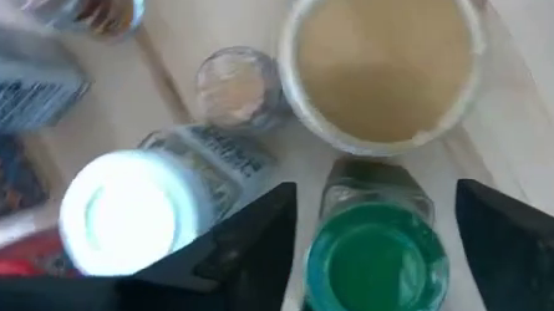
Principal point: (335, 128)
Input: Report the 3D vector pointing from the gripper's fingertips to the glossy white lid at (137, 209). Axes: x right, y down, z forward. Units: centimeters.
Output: -7.1, 0.6, 1.5
